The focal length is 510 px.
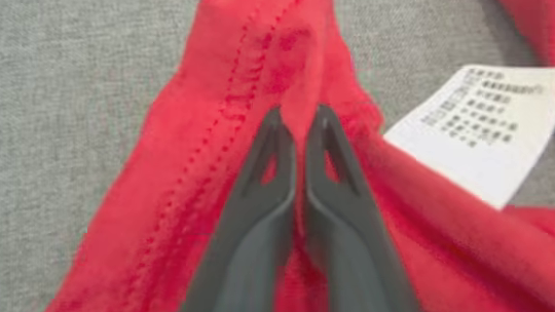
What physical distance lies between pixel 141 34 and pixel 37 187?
52mm

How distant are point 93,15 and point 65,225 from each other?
6.4 centimetres

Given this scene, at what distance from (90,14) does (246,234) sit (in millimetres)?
106

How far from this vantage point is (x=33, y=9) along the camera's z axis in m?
0.15

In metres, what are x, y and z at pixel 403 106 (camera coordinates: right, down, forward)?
(0.037, -0.015, 0.146)

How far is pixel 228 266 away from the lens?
0.07 meters

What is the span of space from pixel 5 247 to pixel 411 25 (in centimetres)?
13.0

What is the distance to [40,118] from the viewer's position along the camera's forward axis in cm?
13.5

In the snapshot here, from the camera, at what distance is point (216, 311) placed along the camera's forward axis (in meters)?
0.06

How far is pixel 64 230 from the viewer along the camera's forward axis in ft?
0.41

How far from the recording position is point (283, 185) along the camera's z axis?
8.4 centimetres

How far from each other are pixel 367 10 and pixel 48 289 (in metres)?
0.12

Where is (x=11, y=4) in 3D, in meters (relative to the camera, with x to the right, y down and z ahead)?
(-0.081, -0.046, 0.149)

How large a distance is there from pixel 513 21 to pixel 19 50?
6.13 inches

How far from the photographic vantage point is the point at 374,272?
2.72 inches

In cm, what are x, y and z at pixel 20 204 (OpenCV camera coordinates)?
(-6.4, 1.2, 12.6)

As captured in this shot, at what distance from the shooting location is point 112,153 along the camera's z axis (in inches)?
5.25

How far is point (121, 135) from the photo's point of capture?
0.444ft
